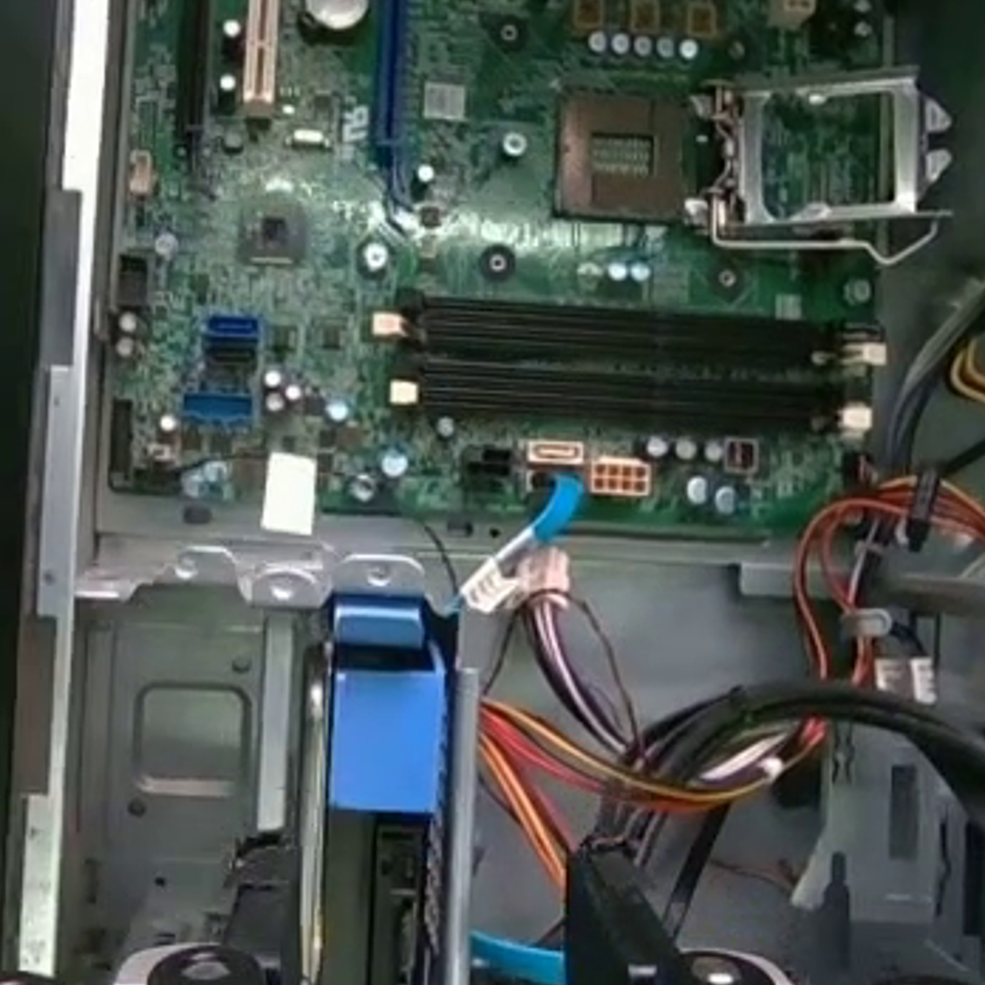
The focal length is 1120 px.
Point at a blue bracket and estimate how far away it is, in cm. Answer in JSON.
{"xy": [392, 683], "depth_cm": 21.6}
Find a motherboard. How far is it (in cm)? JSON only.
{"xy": [442, 35], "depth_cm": 36.1}
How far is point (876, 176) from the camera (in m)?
0.36
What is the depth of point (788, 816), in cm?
37.3
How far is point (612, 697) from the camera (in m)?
0.37
